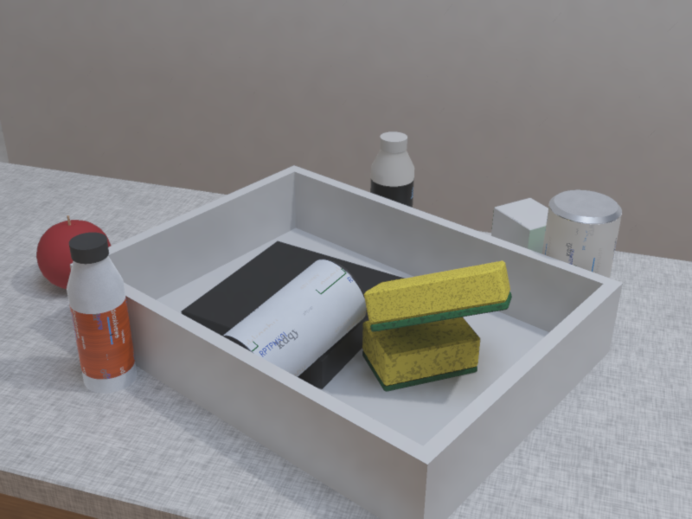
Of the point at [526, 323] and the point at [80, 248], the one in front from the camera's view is the point at [80, 248].
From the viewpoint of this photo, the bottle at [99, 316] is 69.3 centimetres away.
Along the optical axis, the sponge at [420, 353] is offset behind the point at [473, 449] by 11.6 centimetres.
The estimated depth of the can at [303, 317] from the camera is 69.6 centimetres.
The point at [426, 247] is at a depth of 87.2 centimetres.
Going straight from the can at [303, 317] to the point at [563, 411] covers 23.4 centimetres.
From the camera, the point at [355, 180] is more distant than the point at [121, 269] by 58.1 centimetres.
